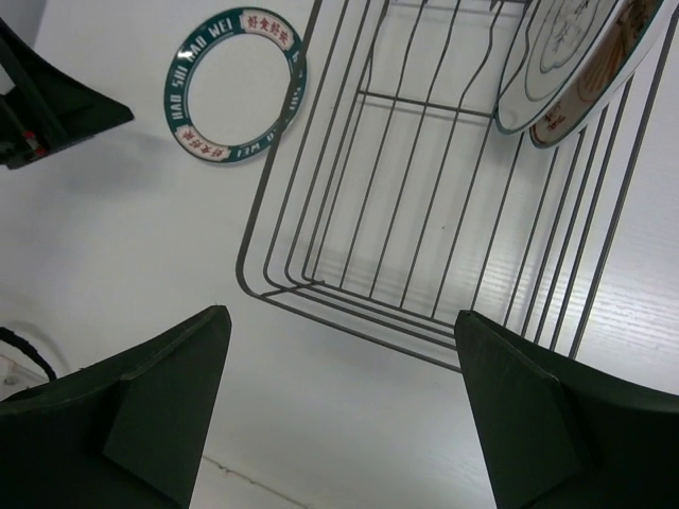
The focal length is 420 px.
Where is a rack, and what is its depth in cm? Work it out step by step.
Pixel: (416, 216)
Opposite edges: (303, 114), (622, 209)
Apparent size = √((622 − 303)² + (209 − 114)²) = 333 px
Actual size ≈ 31.9 cm
Distance = focal length × actual size / apparent size = 420 × 31.9 / 333 = 40.2 cm
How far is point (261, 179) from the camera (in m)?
0.43
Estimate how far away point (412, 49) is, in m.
0.42
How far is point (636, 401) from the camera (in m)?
0.07
